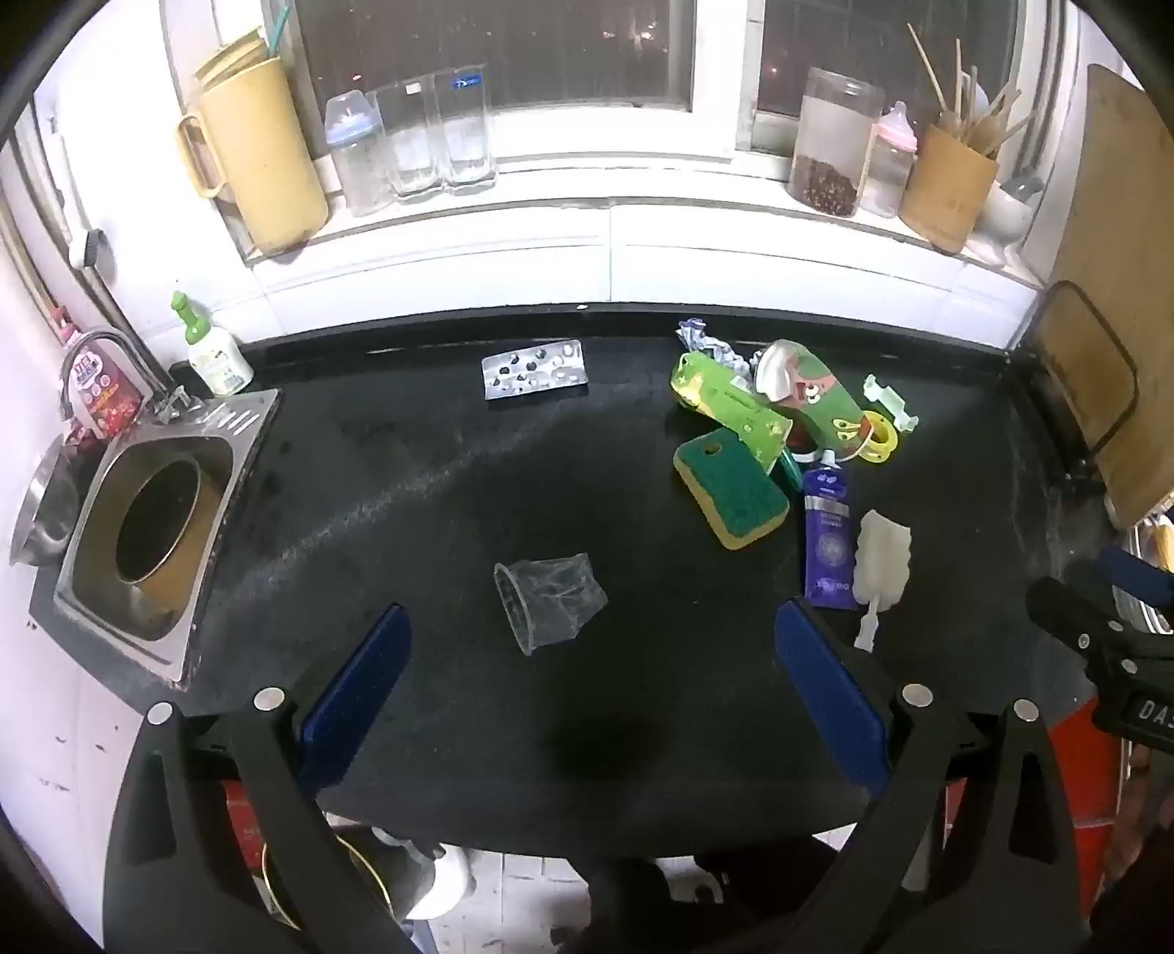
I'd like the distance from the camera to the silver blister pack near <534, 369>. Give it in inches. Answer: 19.1 inches
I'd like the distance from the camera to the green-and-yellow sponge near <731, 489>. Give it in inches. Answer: 14.4 inches
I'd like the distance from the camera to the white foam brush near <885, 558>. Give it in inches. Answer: 12.8 inches
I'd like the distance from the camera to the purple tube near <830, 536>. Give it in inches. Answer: 14.0 inches
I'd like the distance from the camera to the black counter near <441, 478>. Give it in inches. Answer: 16.5 inches
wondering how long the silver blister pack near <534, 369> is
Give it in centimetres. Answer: 11.4 centimetres
